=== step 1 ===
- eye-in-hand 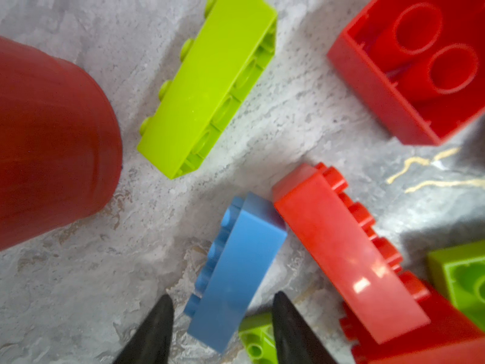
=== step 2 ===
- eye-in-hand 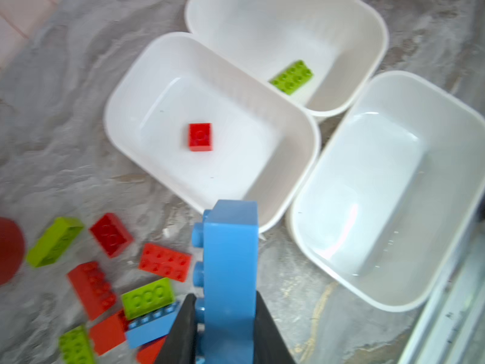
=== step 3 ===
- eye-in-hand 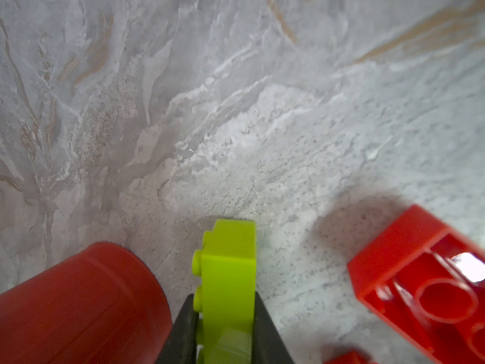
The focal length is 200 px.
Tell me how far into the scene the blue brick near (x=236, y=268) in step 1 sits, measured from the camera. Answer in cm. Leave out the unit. 8.2
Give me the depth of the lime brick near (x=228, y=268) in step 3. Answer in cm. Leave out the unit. 6.9
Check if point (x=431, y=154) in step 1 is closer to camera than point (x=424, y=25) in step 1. Nope
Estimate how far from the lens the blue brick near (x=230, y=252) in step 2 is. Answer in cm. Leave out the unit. 7.1
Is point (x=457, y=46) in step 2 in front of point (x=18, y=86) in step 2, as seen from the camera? Nope
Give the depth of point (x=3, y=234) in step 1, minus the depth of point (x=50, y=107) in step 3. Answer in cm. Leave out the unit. -5.8
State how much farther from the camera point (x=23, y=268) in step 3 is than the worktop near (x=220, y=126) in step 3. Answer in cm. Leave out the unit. 8.6
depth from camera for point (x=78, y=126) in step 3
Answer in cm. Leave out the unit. 12.1
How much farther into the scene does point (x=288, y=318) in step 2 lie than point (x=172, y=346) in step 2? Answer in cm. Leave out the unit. 21.2
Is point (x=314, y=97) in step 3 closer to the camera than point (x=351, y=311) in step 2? Yep
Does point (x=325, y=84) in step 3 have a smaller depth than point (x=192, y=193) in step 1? Yep
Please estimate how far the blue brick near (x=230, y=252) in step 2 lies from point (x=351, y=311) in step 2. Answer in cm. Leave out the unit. 29.2
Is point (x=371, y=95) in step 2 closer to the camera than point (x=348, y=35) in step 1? Nope
